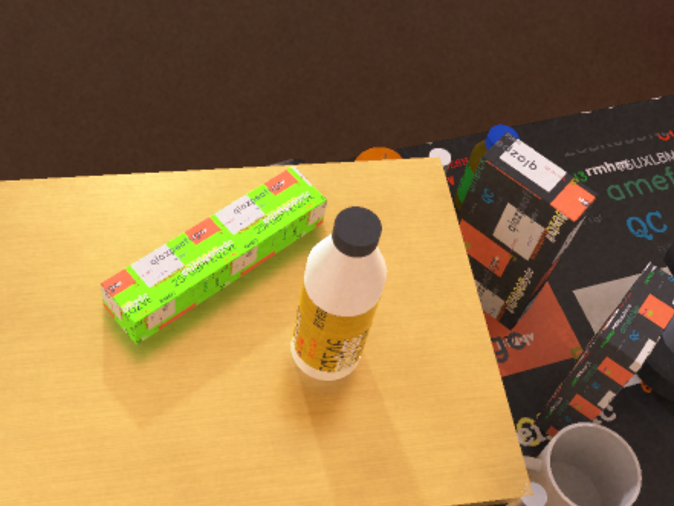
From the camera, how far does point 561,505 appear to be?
0.79 meters

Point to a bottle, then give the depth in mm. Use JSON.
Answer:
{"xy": [340, 297], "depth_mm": 634}

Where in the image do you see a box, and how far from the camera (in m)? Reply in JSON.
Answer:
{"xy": [213, 254], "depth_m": 0.740}

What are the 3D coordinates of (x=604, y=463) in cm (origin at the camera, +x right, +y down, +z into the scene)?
(23.3, 18.4, 85.7)

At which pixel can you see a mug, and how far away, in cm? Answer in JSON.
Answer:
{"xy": [586, 480], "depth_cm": 88.7}

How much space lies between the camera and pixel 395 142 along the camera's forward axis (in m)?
1.59

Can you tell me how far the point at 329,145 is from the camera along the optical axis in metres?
1.54

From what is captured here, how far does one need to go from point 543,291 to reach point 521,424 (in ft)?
0.49

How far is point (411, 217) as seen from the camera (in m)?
0.82

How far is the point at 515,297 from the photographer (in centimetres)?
92.5

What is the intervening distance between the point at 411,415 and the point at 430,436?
0.02 metres

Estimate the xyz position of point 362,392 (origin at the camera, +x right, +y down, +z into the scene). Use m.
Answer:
(0.019, 0.104, 0.733)

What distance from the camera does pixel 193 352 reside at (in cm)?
73.2

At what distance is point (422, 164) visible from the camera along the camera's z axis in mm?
857

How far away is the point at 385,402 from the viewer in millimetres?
730
